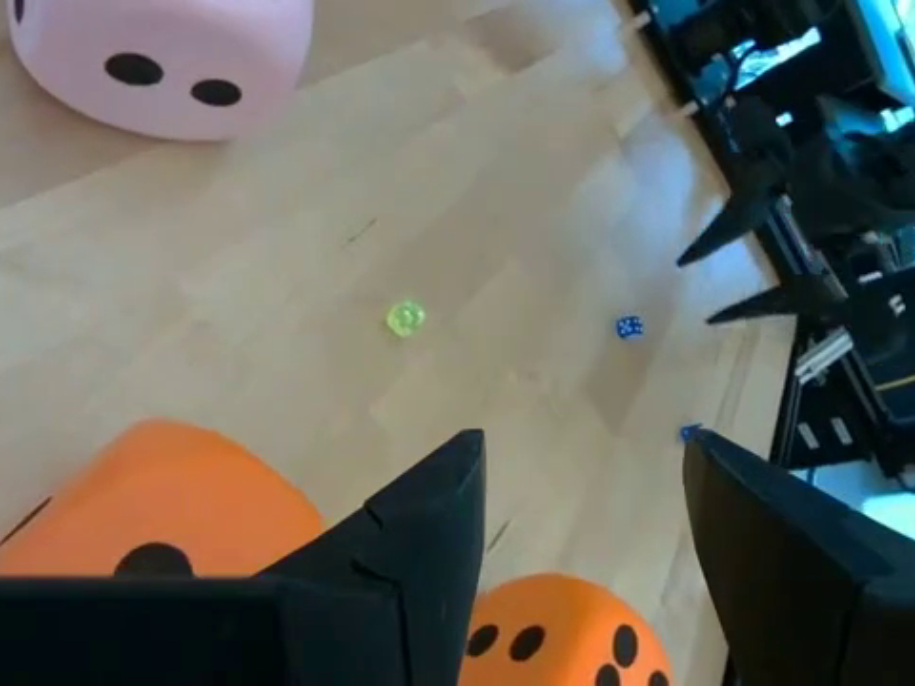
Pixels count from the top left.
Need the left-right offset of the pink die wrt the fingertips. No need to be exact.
Left: 14 centimeters.
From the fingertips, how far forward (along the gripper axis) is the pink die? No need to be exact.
Approx. 16 centimeters.
